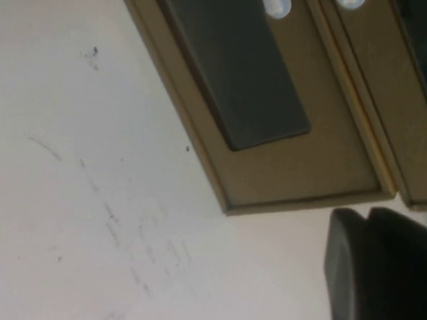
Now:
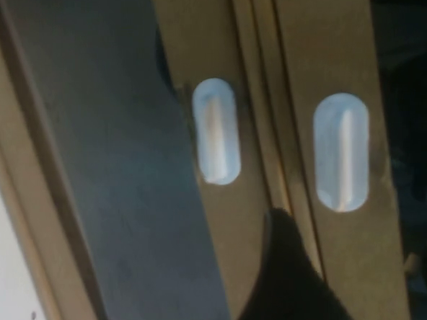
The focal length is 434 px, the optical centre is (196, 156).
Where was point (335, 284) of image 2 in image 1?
on the gripper
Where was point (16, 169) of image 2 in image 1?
[159, 59]
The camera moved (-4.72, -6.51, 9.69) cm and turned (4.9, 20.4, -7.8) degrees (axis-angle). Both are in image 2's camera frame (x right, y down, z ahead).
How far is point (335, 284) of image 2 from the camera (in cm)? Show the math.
In image 1: it moves with the camera, so can't triangulate
Depth by eye ≈ 6.2 cm
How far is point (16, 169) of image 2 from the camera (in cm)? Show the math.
In image 1: (159, 59)
Lens distortion: small
Corrected for the turn = (159, 59) rotated by (-4.9, -20.4, 7.8) degrees = (6, 75)
Disparity in y = 75 − 169 = -94 px
Pixels from centre = 75 − 156 = -81 px
Depth = (focal length × move down − pixels from centre × move ahead) / disparity = (434 × (-6.51) − (-81) × 9.69) / (-94) = (-2825.34 − (-784.89)) / (-94) = -2040.45 / (-94) = 21.7 cm
